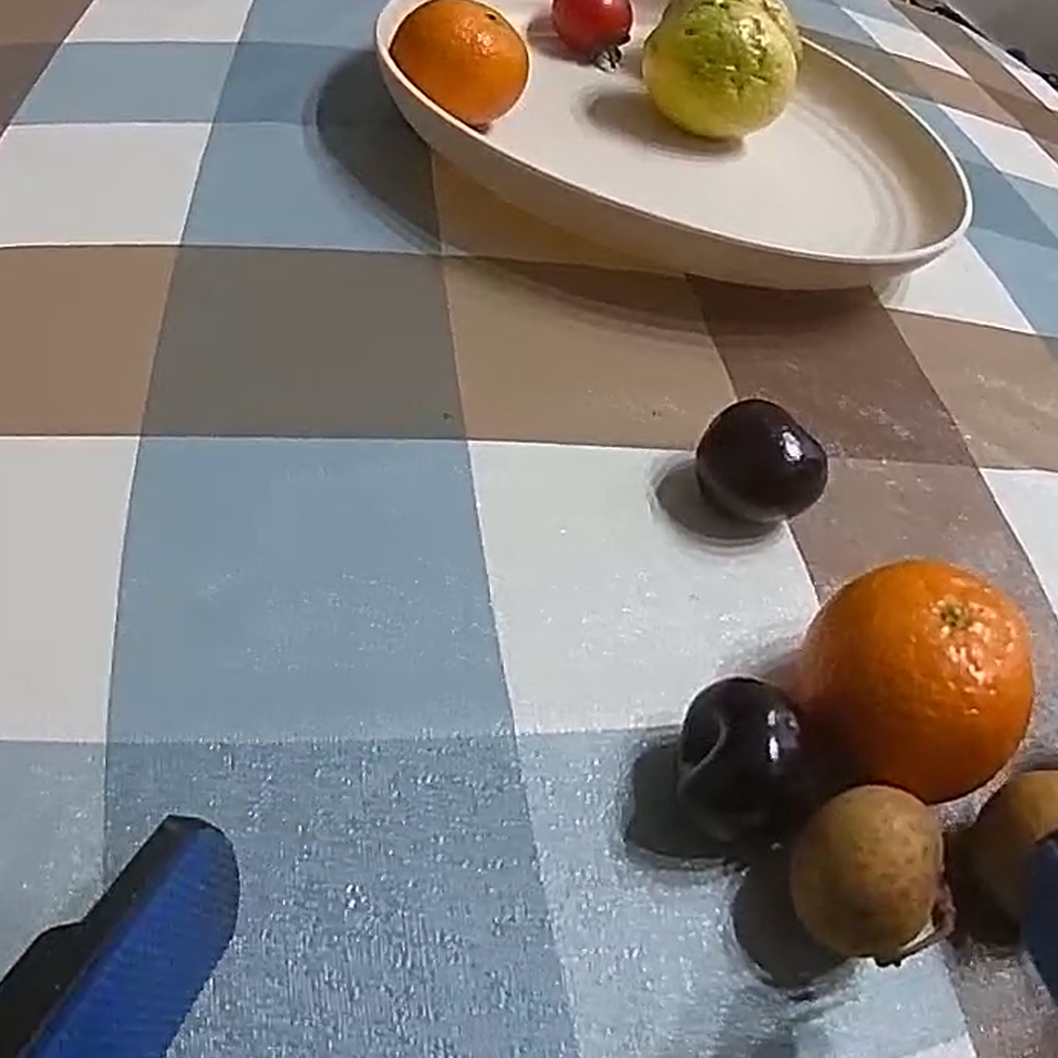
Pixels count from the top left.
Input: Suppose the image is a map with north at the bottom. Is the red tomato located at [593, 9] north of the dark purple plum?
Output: no
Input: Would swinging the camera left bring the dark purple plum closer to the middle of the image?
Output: no
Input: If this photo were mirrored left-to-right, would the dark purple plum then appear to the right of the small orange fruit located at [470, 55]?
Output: no
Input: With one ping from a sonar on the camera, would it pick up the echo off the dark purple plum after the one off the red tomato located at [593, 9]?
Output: no
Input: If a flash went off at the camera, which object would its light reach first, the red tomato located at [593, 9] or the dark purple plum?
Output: the dark purple plum
